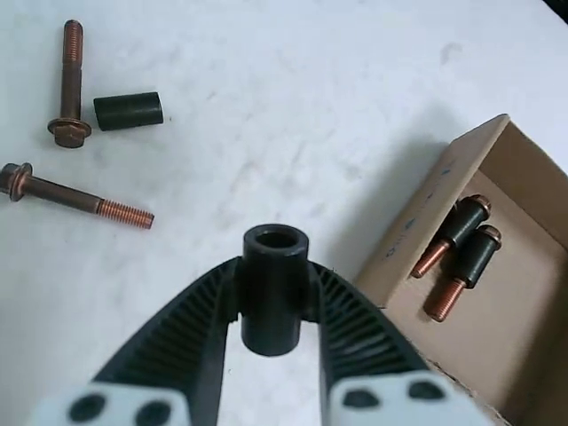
Q1. How far does the point at <479, 303> lie from the point of view of this shot? Say it as you would aloud.
A1. Twenty-seven centimetres.

Q2. Looking at this photo, what's the depth of the point at <15, 298>? Say it as you would aloud.
A2. Twenty centimetres.

Q3. Find the distance between the cardboard box near <417, 232> and the camera. Say it as you would aloud.
A3. Twenty-two centimetres.

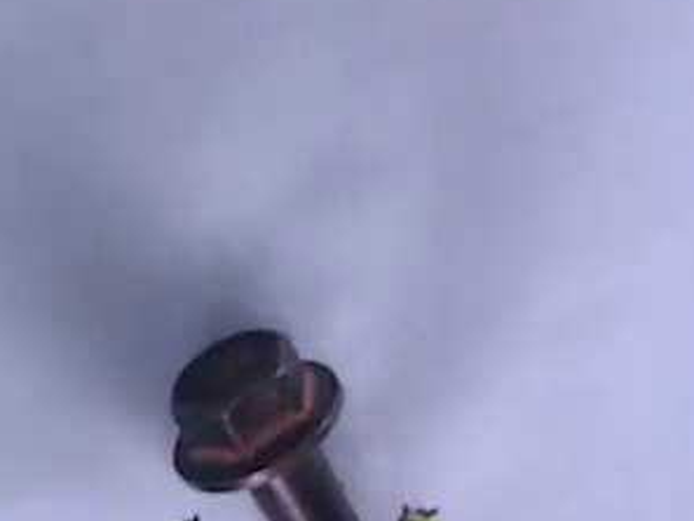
Q4. How far does the copper bolt near <256, 407> lie from the point of view of this shot? Say it as you would aloud.
A4. Twelve centimetres.

Q5. Looking at this photo, what's the depth of the point at <498, 31>? Say it as you would aloud.
A5. Thirteen centimetres.

Q6. Find the distance between the point at <488, 165> and the camera. Say it as you would aloud.
A6. Thirteen centimetres.

